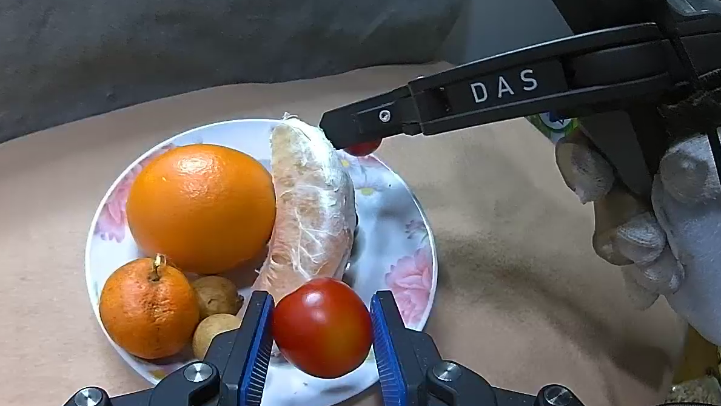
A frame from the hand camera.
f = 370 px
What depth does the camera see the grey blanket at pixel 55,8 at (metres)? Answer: 0.185 m.
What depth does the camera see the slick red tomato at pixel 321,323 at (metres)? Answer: 0.105 m.
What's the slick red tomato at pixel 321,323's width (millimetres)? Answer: 29 mm.
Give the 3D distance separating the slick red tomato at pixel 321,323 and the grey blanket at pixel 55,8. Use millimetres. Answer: 267 mm.
